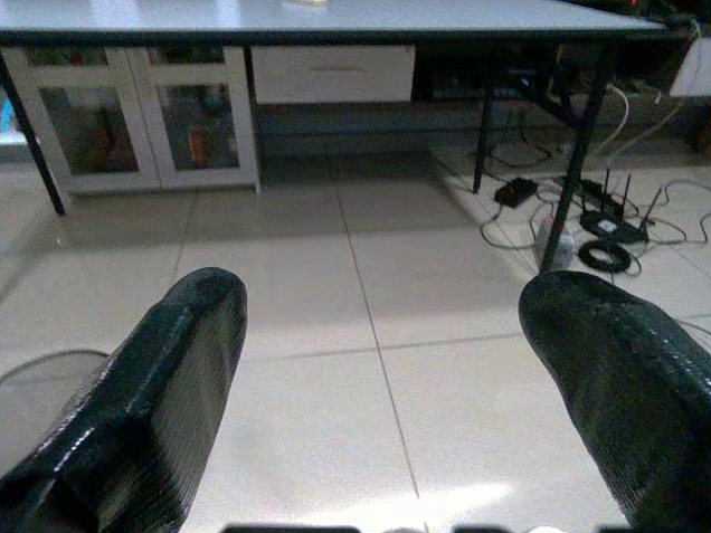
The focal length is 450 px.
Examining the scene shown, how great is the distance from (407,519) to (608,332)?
80.8 cm

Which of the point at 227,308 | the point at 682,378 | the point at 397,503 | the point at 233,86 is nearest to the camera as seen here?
the point at 682,378

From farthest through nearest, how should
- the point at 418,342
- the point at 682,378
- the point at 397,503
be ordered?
the point at 418,342 → the point at 397,503 → the point at 682,378

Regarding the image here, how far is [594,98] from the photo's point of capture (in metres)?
0.952

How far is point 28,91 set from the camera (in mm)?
1295

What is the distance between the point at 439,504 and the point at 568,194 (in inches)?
29.51

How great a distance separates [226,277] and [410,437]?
2.818 feet

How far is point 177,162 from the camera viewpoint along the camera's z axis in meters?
1.491

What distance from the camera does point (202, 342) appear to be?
7.5 cm

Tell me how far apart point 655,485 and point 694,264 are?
1.575 meters

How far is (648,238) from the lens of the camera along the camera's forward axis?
139.9 centimetres

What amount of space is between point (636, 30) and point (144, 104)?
128.4cm

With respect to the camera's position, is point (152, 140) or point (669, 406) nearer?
point (669, 406)

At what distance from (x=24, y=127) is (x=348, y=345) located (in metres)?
1.148

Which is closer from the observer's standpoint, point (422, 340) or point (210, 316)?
point (210, 316)

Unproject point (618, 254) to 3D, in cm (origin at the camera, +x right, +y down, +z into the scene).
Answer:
(77.5, -3.6, 132.8)

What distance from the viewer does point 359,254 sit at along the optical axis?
132.7cm

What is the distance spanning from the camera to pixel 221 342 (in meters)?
0.085

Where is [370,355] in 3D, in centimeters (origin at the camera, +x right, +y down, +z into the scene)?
(3.4, 20.2, 102.5)

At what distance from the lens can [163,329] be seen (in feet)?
0.231

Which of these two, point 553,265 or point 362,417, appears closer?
point 362,417

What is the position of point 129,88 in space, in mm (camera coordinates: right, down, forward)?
(-671, -527, 1336)

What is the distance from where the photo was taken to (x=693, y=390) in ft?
0.201
